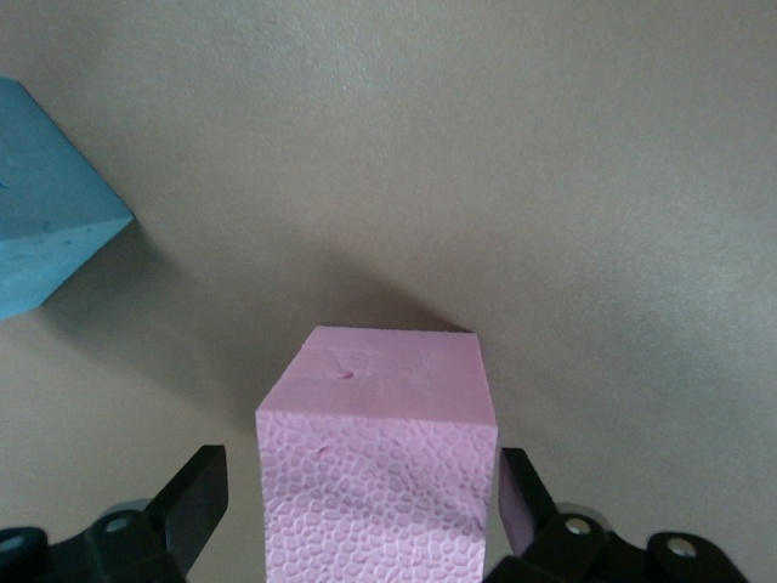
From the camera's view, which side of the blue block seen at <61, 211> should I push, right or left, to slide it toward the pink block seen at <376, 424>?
Left
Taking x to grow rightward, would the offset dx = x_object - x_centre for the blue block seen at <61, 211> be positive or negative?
Negative
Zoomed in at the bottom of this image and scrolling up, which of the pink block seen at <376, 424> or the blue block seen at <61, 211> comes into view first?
The pink block
